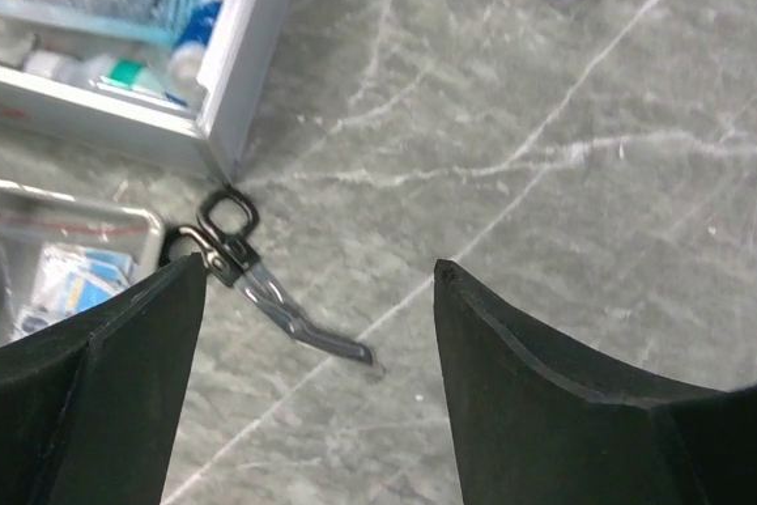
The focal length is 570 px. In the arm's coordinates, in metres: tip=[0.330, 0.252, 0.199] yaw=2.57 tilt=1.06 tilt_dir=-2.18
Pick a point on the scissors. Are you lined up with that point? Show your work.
Scissors: pixel (250, 275)
Spot straight below the gripper: (306, 290)
Error right in the image ≈ -0.033 m
Error up in the image ≈ 0.009 m
Image right, in the arm's axes = (cos(yaw), sin(yaw)) = (cos(2.57), sin(2.57)) = (-0.841, 0.541)
Image up, in the arm's axes = (-sin(yaw), cos(yaw)) = (-0.541, -0.841)
Move = error right × image right + error up × image up = -0.033 × (-0.841, 0.541) + 0.009 × (-0.541, -0.841) = (0.023, -0.025) m
Target = tip + move = (0.330, 0.252) + (0.023, -0.025) = (0.353, 0.227) m
Length of the move = √(0.023² + (-0.025)²) = 0.034 m
Lined up (within 0.02 m)? 0.034 ≥ 0.02, so no
